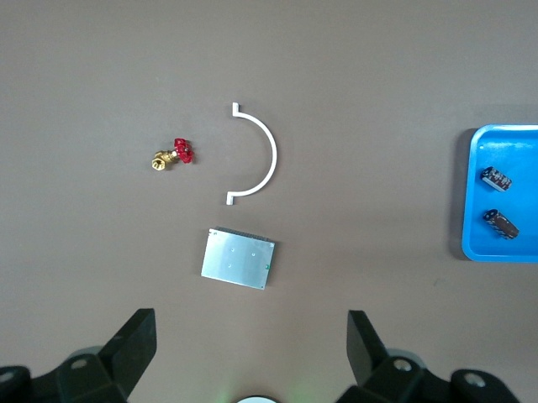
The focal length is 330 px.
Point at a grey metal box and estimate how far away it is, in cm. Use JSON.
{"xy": [238, 256], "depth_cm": 64.2}
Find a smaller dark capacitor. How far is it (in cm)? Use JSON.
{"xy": [490, 175], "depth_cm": 61.6}
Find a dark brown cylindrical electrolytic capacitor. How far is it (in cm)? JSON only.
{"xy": [493, 217], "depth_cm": 62.6}
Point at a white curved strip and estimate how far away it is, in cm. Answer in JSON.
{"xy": [236, 113], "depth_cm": 63.0}
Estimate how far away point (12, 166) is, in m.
0.67
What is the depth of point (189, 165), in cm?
66.2
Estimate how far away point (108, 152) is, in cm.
66.5
